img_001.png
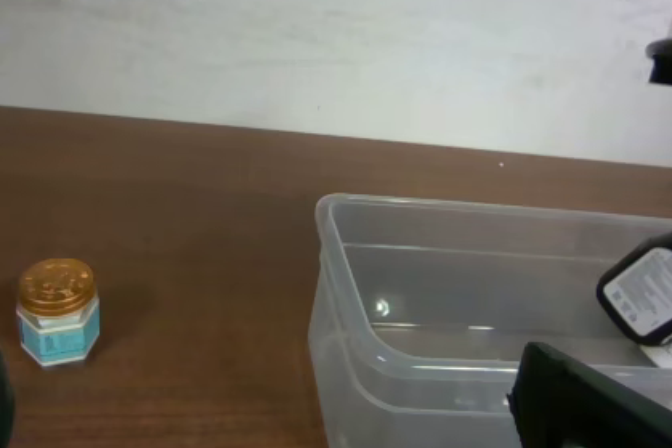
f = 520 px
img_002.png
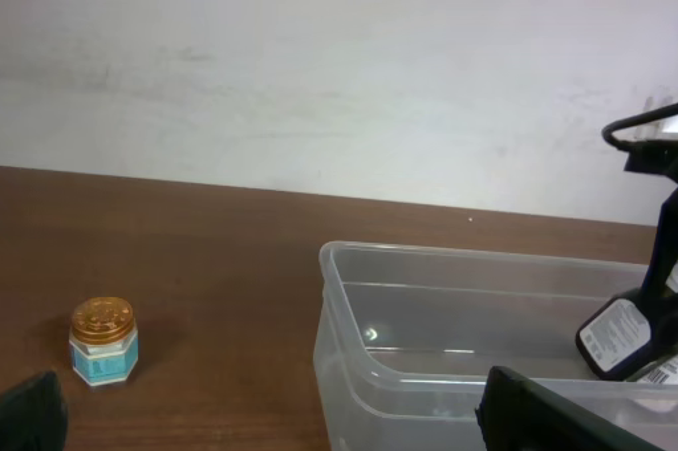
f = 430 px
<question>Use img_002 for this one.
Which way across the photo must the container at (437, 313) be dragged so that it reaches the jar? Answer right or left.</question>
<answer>Left.</answer>
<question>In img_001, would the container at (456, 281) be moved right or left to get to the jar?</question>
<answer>Left.</answer>
